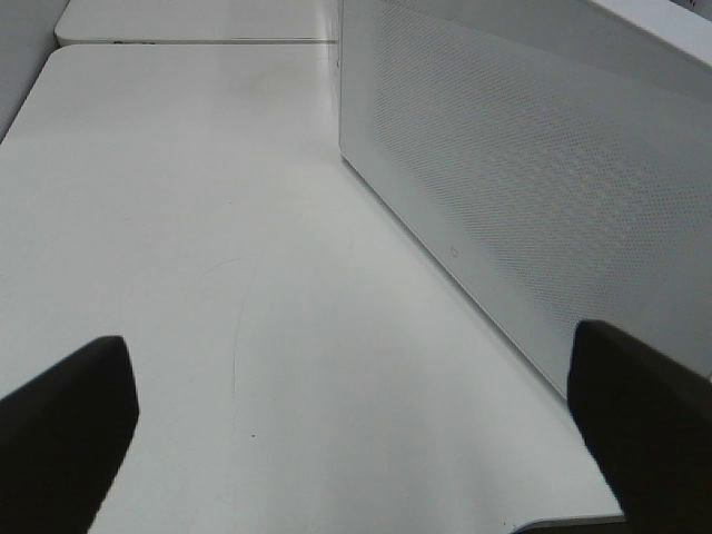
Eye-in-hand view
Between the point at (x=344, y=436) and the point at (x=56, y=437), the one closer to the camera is the point at (x=56, y=437).
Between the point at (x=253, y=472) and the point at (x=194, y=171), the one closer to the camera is the point at (x=253, y=472).
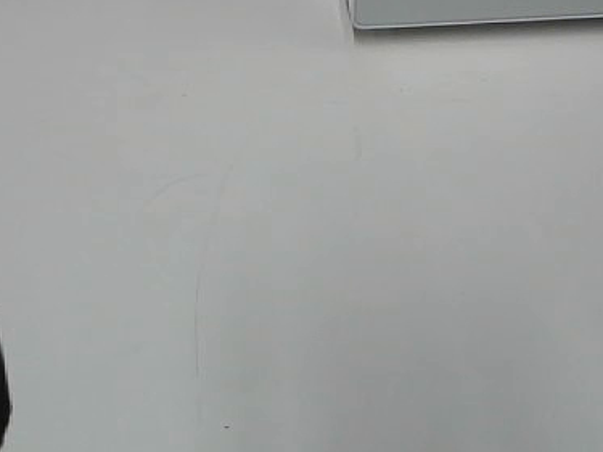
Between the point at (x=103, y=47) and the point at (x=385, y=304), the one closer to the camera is the point at (x=385, y=304).
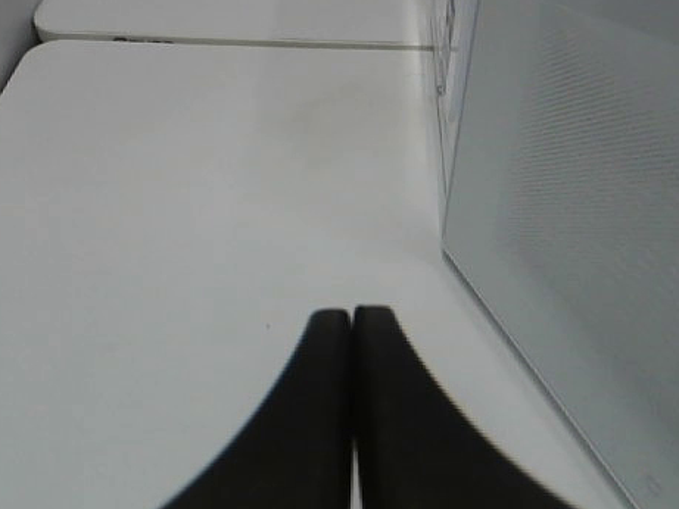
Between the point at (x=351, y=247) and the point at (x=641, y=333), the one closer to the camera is the point at (x=641, y=333).
